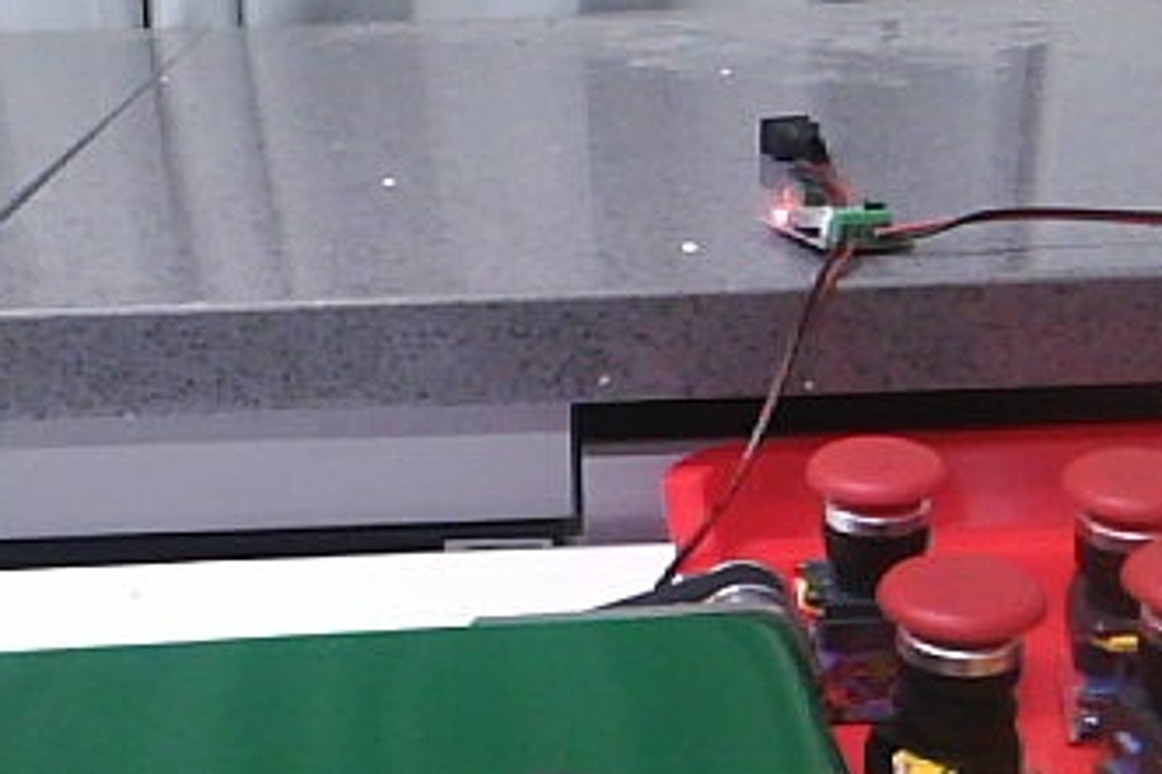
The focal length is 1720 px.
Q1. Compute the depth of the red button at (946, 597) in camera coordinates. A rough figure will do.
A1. Maybe 398 millimeters.

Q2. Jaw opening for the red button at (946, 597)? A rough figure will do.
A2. I'd say 36 millimeters.

